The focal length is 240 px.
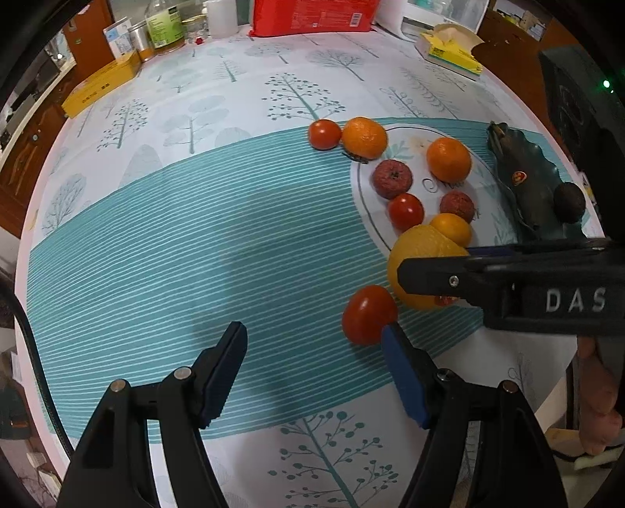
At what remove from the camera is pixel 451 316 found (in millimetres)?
155

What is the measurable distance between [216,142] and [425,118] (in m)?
0.238

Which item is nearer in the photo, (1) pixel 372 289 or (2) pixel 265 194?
(1) pixel 372 289

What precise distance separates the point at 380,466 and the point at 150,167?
0.315 m

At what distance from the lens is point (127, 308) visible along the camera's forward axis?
0.140 m

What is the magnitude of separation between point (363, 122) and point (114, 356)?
10.61 inches

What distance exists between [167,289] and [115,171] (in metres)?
0.163

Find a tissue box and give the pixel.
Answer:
[449, 49]

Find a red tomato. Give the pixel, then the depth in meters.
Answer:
[369,314], 0.127 meters

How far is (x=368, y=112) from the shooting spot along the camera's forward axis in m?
0.219

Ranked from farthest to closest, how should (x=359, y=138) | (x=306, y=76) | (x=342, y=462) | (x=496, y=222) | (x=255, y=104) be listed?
(x=306, y=76) → (x=255, y=104) → (x=496, y=222) → (x=359, y=138) → (x=342, y=462)

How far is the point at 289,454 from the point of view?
0.119 meters

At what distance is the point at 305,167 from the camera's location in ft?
0.610

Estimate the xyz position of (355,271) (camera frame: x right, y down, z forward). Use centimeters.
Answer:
(3.0, 0.4, 16.1)

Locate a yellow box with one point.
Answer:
(102, 84)

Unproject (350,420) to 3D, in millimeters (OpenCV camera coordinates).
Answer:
(26, 100, 130)

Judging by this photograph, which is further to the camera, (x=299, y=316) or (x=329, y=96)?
(x=329, y=96)

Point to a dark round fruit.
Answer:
(568, 201)

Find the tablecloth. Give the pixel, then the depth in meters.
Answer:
(175, 242), 0.159 meters

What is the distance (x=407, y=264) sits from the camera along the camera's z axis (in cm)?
11.3

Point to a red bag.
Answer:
(312, 15)

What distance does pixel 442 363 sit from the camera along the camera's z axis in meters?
0.144

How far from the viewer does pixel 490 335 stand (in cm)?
15.2
